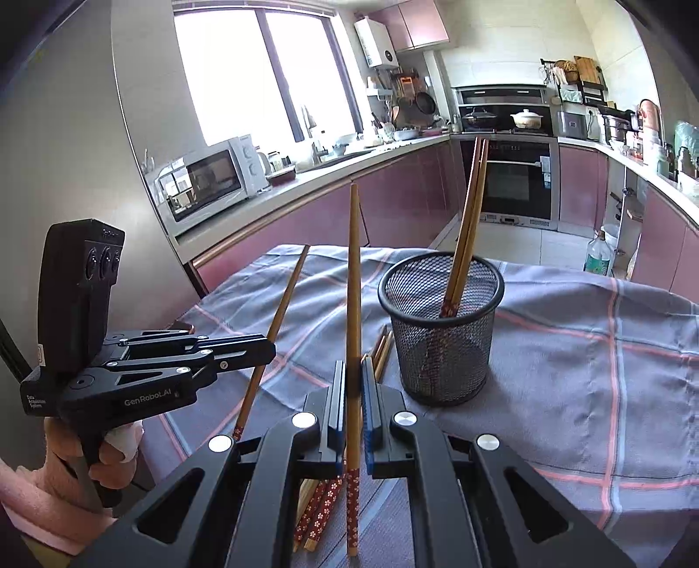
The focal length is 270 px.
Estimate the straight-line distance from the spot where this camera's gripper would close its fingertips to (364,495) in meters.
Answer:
0.10

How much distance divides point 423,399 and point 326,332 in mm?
144

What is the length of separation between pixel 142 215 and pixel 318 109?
1787mm

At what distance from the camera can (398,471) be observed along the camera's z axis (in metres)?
0.07

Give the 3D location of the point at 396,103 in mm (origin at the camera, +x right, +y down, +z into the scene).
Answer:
(409, -1809, 1922)

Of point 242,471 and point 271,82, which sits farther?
point 271,82

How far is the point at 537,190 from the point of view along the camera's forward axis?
62.70 inches

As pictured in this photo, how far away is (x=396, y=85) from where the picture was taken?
1913mm

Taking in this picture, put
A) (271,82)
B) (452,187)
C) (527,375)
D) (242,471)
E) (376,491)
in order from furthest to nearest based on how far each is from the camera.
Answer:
(452,187) → (271,82) → (527,375) → (376,491) → (242,471)

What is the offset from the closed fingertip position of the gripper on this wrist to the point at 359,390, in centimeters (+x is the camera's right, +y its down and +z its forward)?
(0.3, 0.2, -1.5)

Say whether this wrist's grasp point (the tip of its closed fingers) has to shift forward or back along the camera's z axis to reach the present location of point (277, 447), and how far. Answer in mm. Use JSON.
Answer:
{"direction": "back", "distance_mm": 62}

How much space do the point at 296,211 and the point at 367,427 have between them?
86.6 centimetres

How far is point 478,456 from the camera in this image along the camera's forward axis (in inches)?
2.38

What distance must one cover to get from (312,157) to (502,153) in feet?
4.75

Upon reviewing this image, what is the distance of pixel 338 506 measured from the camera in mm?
152

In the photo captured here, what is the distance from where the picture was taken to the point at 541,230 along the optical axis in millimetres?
1739

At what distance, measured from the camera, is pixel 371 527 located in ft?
0.44

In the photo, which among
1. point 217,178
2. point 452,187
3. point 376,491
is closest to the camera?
point 376,491

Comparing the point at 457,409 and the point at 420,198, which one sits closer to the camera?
the point at 457,409

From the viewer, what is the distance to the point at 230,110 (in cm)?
111.6

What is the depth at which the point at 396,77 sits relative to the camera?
1879mm

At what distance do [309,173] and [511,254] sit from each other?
4.607ft

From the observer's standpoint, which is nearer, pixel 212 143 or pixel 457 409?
pixel 457 409

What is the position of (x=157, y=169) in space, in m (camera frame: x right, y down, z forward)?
(-0.615, -0.423, 0.607)

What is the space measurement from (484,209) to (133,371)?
2.44 m

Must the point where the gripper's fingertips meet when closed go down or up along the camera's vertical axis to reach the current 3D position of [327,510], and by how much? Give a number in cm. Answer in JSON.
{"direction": "down", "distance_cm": 11.0}

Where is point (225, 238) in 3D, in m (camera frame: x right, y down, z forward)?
(-0.355, -0.180, 0.681)
